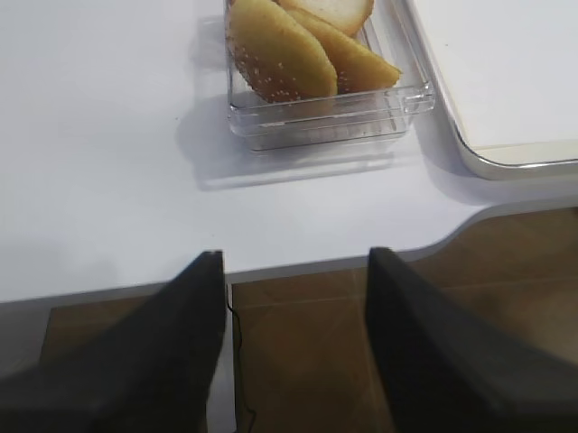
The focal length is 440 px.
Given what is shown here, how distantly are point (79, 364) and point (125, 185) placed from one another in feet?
0.88

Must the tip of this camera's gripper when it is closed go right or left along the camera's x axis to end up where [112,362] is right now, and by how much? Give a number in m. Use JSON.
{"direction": "left", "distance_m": 0.028}

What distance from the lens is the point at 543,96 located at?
34.0 centimetres

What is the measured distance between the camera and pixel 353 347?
102.4 cm

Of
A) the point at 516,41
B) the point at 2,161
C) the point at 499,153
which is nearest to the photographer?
the point at 499,153

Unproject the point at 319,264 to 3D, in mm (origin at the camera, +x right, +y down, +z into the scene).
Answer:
(18, 43, 275)

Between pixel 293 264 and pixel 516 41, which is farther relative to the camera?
pixel 516 41

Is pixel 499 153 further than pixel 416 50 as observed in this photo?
No

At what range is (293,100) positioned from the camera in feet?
0.93

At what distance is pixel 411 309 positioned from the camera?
8.5cm

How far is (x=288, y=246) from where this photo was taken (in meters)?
0.28

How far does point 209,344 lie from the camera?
106 millimetres

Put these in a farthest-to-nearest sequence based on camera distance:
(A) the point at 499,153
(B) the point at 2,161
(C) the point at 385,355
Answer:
(B) the point at 2,161
(A) the point at 499,153
(C) the point at 385,355

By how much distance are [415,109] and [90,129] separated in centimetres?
24.7

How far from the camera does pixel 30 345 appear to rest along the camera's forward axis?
1009 millimetres

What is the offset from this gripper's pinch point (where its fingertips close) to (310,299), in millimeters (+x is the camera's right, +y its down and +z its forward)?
(49, 227, 973)

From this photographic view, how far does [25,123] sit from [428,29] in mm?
348

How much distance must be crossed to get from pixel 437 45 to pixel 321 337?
0.81 m

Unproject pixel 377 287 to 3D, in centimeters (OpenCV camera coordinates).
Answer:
(2.1, 2.2, 10.7)

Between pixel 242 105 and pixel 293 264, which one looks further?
pixel 242 105

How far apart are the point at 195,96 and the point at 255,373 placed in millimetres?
807

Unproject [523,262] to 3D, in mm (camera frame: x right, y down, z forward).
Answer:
(577, 163, 1103)

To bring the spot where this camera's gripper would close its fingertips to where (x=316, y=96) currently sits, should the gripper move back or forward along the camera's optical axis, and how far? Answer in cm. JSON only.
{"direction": "forward", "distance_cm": 15.7}

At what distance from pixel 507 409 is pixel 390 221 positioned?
0.24m

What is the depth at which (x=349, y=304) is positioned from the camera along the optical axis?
1.08 m

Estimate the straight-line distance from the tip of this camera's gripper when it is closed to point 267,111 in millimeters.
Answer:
179

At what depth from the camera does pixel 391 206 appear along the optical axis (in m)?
0.29
